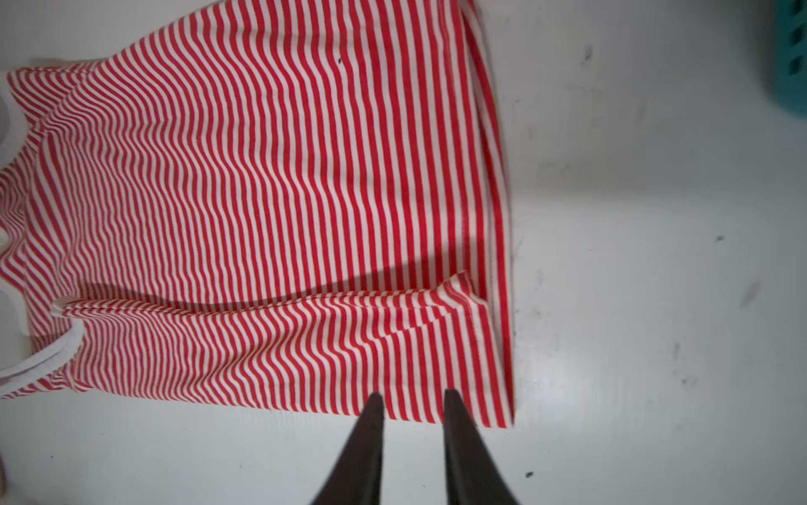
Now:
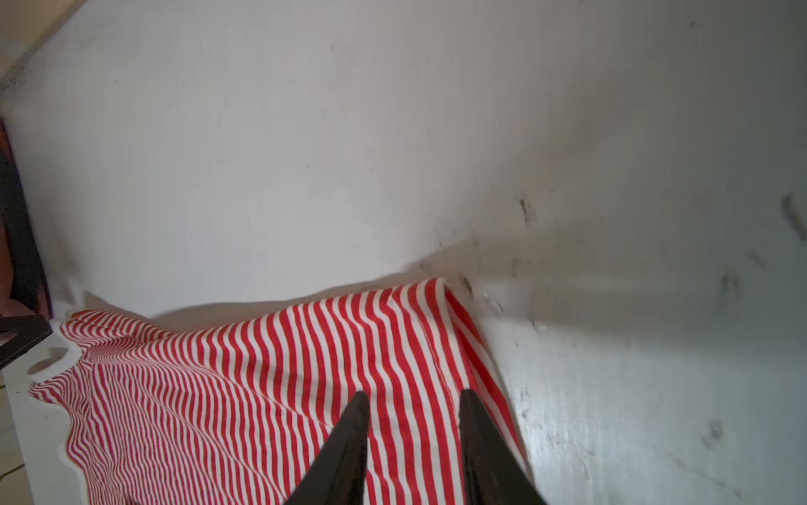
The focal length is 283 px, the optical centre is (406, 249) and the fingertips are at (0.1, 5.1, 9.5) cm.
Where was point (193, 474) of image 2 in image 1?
[170, 211]
